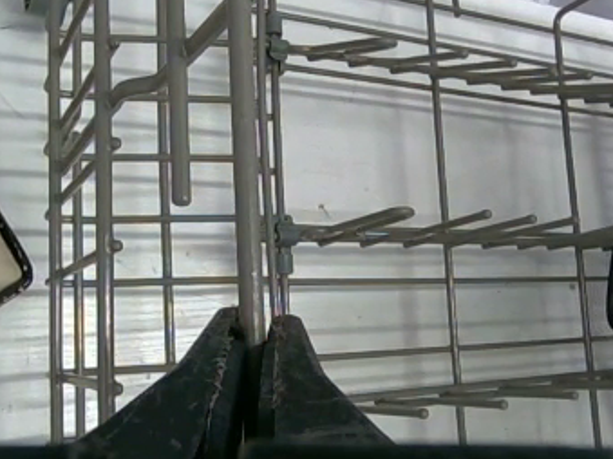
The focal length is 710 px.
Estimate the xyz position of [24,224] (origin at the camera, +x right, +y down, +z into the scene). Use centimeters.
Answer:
(-13.6, -0.2, 33.8)

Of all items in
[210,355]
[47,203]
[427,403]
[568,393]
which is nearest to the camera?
[210,355]

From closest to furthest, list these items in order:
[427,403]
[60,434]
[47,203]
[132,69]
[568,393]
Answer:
[60,434]
[47,203]
[132,69]
[427,403]
[568,393]

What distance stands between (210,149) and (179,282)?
0.248 feet

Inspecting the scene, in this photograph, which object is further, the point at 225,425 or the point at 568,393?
the point at 568,393

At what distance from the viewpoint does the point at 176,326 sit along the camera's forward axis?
36.1 cm

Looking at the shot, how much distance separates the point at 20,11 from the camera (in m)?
0.356

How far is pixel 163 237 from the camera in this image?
0.363 meters

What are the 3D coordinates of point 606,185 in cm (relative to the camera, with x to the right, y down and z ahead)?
(22.2, -3.3, 53.2)

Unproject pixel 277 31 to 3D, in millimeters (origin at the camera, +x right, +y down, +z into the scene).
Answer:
(-16, -110, 399)

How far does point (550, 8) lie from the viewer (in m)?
0.544

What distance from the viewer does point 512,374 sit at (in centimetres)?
46.9

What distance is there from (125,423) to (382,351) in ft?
1.118

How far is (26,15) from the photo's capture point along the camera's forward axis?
0.356 m

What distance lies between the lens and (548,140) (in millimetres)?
516

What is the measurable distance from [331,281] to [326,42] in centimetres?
14.7

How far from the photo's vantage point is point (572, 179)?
20.31 inches

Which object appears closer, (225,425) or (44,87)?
(225,425)

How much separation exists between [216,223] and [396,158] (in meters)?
0.132

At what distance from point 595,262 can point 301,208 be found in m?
0.236

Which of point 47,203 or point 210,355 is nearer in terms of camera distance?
point 210,355

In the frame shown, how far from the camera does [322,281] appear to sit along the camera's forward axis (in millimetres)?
402

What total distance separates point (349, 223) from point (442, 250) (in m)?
0.077
